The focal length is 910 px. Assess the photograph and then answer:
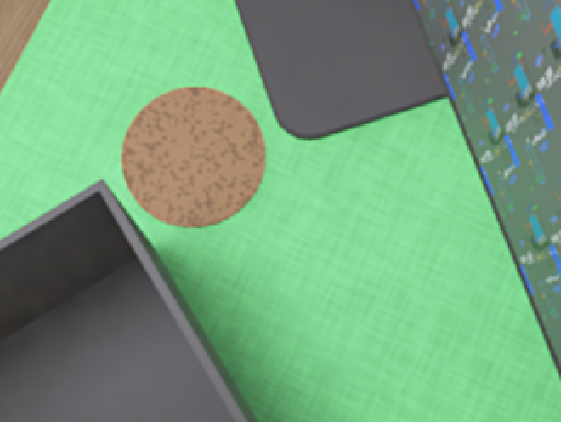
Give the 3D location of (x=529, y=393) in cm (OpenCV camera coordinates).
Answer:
(15.6, 11.5, 58.6)

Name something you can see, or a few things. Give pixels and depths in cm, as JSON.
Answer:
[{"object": "coaster", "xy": [192, 157], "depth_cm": 61.8}, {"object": "monitor", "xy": [532, 45], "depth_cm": 36.5}]

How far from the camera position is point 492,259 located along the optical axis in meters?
0.606

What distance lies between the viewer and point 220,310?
0.599 meters

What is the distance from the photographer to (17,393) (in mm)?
584

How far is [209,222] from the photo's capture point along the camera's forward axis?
1.995 ft

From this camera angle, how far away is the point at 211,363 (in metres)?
0.423

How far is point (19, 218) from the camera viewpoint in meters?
0.613

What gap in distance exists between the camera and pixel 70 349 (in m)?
0.590

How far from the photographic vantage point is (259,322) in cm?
59.7
